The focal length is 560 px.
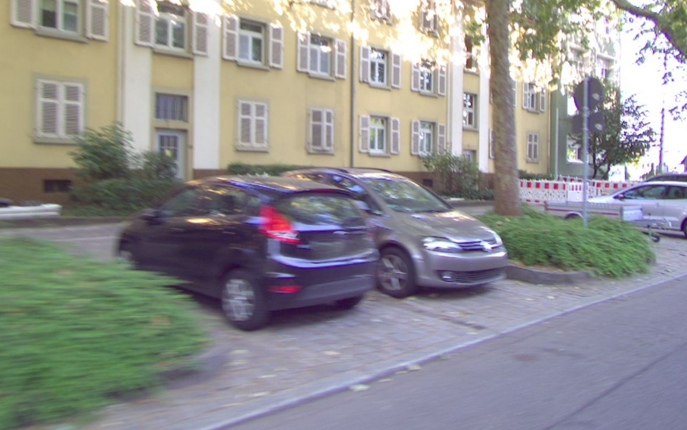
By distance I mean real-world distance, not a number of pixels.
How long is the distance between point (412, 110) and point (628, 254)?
58.6 feet

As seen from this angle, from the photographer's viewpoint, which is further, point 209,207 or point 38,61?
point 38,61

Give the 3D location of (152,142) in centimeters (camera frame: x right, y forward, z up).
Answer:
(-614, 1734, 222)

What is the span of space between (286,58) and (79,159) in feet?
31.3

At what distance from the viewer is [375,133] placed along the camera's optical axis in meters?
24.8

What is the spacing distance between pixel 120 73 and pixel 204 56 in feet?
9.89

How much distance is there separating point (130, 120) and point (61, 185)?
2788mm

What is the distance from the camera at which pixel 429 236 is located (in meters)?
7.13

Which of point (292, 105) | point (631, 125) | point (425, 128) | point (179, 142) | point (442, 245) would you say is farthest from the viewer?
point (631, 125)

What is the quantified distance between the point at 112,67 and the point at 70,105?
5.74ft

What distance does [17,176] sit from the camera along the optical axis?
14746mm

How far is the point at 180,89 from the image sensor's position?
17.9 meters

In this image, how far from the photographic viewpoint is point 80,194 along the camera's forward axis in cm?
1352

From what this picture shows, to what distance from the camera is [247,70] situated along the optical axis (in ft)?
64.8

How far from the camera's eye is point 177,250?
20.4ft

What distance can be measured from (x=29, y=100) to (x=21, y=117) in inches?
20.4

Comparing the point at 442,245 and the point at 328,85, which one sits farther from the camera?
the point at 328,85

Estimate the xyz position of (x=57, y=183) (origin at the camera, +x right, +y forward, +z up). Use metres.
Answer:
(-8.35, 15.69, 0.86)

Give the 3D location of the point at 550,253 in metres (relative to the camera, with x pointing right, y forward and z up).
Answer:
(3.15, 8.80, -0.56)

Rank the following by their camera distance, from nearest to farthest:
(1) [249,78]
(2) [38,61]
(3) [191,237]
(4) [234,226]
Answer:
(4) [234,226] → (3) [191,237] → (2) [38,61] → (1) [249,78]

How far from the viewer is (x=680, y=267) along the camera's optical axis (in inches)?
395

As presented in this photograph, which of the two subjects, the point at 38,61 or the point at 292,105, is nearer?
the point at 38,61

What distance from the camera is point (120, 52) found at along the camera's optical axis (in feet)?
54.1
